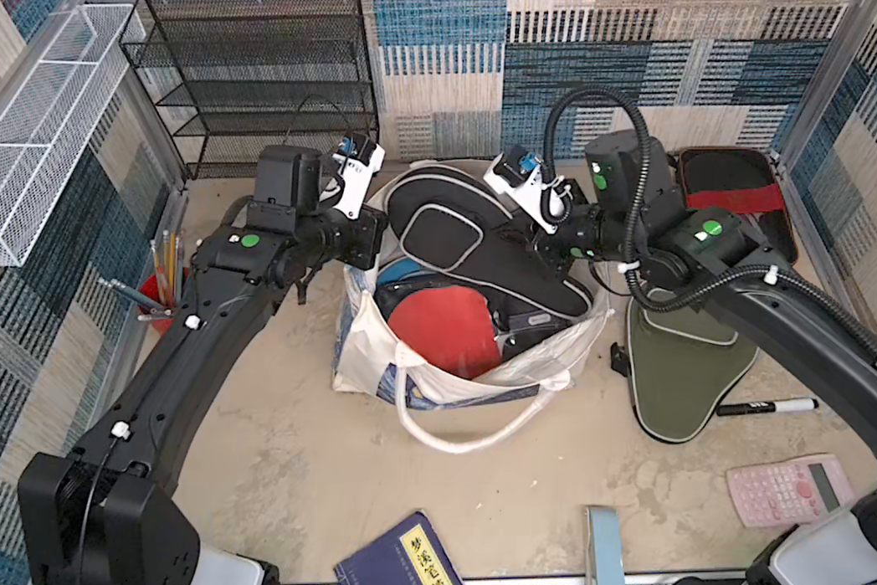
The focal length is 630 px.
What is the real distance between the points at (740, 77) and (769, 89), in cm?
6.4
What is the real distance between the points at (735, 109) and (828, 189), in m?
0.219
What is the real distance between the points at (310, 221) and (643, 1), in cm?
67.4
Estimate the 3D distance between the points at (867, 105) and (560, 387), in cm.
73.8
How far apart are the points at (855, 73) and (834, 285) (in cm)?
36.1
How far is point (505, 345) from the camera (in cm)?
90.2
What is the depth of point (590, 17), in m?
1.038
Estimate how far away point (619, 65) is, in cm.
111.0
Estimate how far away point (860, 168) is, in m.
1.048
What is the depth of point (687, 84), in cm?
114.9
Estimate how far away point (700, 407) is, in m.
0.900
